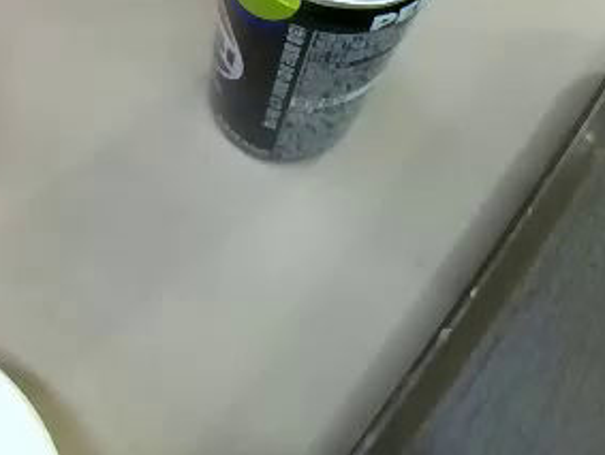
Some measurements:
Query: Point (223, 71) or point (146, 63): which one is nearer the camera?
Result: point (223, 71)
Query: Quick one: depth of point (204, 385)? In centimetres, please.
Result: approx. 24.6 cm
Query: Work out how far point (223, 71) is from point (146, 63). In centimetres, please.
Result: approx. 6.0 cm
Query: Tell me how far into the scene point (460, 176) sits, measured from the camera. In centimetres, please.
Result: approx. 27.4 cm
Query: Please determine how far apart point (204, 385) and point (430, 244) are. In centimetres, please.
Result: approx. 9.1 cm
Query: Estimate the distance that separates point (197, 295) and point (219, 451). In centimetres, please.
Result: approx. 5.2 cm
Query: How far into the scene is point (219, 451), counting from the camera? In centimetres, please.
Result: approx. 24.2 cm
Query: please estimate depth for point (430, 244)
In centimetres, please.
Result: approx. 26.6 cm
